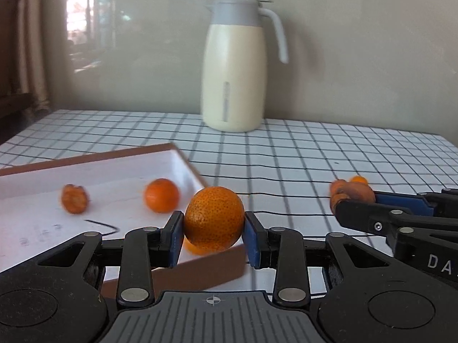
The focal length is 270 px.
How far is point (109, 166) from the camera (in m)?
0.35
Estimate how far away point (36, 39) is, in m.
0.59
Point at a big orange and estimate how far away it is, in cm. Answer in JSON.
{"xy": [214, 219], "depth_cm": 13.2}
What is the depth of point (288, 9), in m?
0.56
